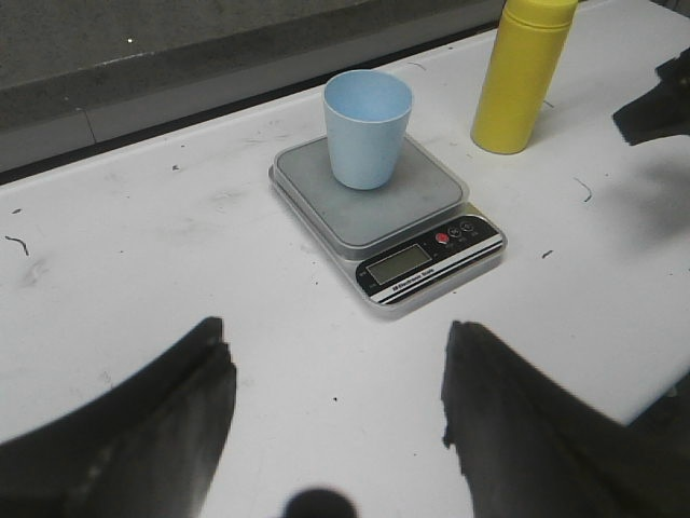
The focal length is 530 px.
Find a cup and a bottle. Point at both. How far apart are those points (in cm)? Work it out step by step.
Cup: pixel (368, 103), depth ≈ 46.4 cm
Bottle: pixel (533, 26), depth ≈ 47.8 cm
Difference across the image ≈ 16.4 cm
Depth difference = 47.8 - 46.4 = 1.4 cm
Total distance = sqrt(difference across the image^2 + depth difference^2) = sqrt(16.4^2 + 1.4^2) = 16.5 cm
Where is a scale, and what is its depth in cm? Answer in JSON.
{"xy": [408, 240], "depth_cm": 45.8}
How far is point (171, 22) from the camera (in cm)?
54.6
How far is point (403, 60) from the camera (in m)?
0.706
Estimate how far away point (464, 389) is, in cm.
10.5
